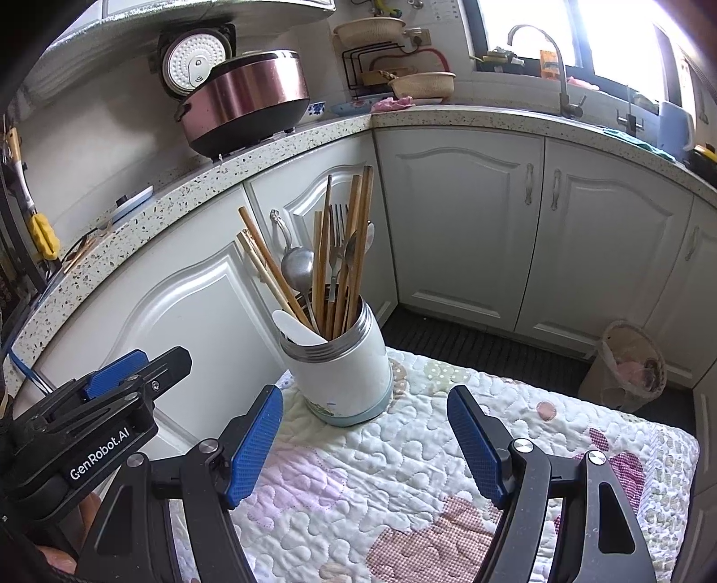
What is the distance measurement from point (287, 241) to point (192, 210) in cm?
20.6

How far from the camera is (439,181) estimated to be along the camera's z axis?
0.66 metres

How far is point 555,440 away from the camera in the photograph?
21.8 centimetres

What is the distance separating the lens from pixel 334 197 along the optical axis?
1.973 feet

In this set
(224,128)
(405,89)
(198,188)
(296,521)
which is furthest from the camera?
(405,89)

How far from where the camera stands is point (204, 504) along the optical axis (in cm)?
5.1

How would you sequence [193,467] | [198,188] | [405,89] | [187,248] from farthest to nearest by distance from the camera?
1. [405,89]
2. [187,248]
3. [198,188]
4. [193,467]

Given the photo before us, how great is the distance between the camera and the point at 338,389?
244 mm

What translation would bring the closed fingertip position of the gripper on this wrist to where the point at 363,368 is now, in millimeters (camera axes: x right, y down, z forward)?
(1, 8, 113)

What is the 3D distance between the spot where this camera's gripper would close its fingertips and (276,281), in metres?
0.17

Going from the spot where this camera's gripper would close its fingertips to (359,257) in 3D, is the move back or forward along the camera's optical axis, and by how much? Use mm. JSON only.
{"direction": "forward", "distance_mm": 105}

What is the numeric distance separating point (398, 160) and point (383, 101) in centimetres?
19.6

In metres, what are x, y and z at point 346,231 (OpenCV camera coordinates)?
(-0.013, -0.080, 0.245)

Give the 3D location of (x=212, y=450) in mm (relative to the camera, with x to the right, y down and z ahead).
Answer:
(-47, 42, 72)

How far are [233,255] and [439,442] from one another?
41.2 centimetres

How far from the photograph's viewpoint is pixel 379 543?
7.51 inches

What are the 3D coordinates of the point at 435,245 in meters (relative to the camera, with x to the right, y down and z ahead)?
(0.234, -0.227, 0.823)

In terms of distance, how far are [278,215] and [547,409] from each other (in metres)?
0.52

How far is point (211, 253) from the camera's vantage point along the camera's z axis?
0.39 meters

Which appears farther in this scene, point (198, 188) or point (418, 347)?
point (418, 347)

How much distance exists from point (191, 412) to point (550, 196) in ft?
2.97

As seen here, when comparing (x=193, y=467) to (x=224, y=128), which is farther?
(x=224, y=128)

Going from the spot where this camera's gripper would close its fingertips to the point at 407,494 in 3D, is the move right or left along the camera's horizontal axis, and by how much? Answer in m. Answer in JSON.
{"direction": "right", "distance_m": 0.043}

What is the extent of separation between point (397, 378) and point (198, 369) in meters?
0.33

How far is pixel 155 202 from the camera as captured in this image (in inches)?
10.32

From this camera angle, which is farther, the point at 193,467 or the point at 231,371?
the point at 231,371

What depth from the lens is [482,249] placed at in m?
0.74
